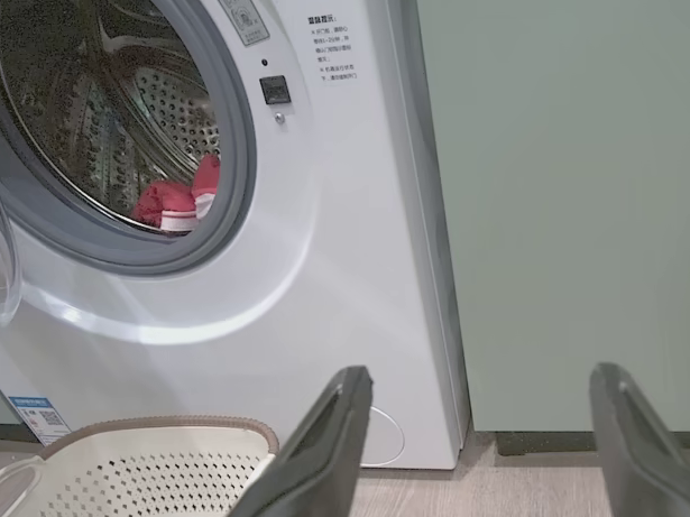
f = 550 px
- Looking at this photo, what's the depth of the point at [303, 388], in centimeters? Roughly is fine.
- Approx. 68 cm.
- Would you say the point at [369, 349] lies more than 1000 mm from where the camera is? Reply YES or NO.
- NO.
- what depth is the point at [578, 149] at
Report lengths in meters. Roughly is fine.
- Approx. 0.46 m.
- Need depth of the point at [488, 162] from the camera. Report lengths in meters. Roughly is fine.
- Approx. 0.50 m.
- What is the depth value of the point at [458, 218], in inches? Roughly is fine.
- Approx. 21 in.
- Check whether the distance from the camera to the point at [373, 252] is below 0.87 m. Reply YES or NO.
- YES.
